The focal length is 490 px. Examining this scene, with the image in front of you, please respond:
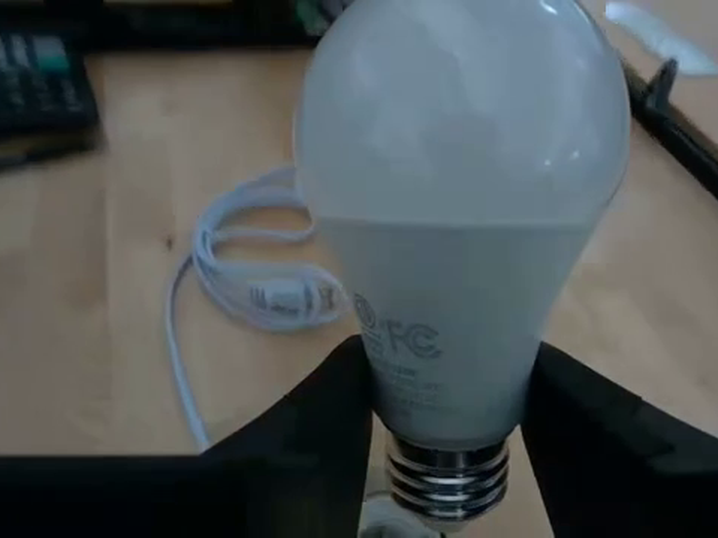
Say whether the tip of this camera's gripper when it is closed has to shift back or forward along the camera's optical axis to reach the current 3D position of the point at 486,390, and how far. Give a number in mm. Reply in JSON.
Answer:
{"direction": "back", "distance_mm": 24}

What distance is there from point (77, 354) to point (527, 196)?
27.9 centimetres

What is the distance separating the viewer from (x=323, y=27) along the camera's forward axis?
0.49 m

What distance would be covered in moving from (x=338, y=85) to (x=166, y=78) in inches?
16.82

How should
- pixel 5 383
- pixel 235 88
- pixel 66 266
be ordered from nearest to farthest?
pixel 5 383
pixel 66 266
pixel 235 88

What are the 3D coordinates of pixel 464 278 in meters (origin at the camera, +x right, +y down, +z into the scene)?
(0.016, 0.001, 0.071)

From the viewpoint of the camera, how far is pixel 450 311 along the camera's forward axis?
7.5 centimetres

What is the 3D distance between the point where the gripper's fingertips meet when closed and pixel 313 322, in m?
0.20

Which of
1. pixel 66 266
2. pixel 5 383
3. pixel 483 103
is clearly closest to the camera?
pixel 483 103

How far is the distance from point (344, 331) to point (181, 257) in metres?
0.12

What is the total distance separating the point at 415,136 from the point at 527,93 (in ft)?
0.05

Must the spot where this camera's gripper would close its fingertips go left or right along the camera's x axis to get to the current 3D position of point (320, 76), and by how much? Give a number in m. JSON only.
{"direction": "left", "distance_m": 0.024}

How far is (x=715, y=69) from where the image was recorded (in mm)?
599

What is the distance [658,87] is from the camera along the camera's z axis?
493mm

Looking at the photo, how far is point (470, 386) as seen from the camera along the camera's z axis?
0.08m

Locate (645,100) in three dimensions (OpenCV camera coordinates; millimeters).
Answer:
(303, -178, 493)

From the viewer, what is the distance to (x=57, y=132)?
1.206 ft

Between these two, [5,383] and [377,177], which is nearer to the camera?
[377,177]

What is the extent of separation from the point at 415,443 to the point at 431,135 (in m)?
0.06

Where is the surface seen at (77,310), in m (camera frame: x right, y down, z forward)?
(-0.162, 0.024, 0.291)

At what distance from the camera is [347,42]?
0.07m

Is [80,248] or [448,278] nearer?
[448,278]

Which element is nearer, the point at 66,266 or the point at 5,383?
the point at 5,383

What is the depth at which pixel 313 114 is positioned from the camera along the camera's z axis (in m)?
0.07

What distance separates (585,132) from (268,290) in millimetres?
248

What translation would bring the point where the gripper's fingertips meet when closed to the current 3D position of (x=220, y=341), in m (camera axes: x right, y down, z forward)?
(-0.098, 0.023, 0.180)

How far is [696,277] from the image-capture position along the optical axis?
0.36m
